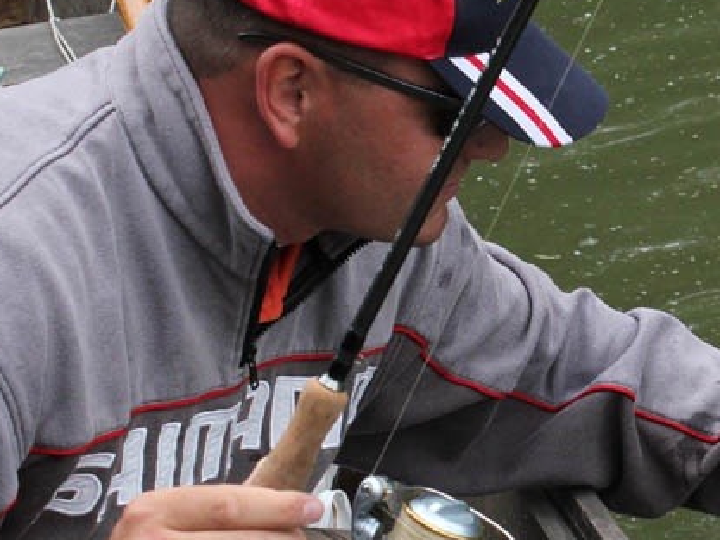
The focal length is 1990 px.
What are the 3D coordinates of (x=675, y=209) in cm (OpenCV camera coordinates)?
(105, -20, 661)

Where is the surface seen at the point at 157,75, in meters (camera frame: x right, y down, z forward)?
(-0.25, -0.24, 2.52)

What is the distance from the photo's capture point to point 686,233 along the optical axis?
646cm

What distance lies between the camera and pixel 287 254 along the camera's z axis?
2655 mm

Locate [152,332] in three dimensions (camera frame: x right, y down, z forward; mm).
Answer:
(-261, 79, 2547)

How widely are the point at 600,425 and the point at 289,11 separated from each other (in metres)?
1.08

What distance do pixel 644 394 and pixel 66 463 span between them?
1.10 metres

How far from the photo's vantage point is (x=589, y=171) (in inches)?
273

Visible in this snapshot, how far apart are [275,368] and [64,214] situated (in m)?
0.49

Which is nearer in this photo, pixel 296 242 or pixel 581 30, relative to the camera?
pixel 296 242

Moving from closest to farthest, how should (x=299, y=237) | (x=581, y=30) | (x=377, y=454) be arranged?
(x=299, y=237), (x=377, y=454), (x=581, y=30)

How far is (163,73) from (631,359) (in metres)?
1.03

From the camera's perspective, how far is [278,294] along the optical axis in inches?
105

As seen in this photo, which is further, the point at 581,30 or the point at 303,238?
the point at 581,30

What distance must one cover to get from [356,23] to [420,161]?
203mm

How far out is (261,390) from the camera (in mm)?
2756

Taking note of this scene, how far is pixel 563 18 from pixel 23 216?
237 inches

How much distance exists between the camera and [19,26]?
6.47 metres

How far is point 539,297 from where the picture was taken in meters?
3.19

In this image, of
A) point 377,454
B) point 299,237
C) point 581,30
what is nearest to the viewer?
point 299,237

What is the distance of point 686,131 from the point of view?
709 cm

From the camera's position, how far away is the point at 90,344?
2415mm
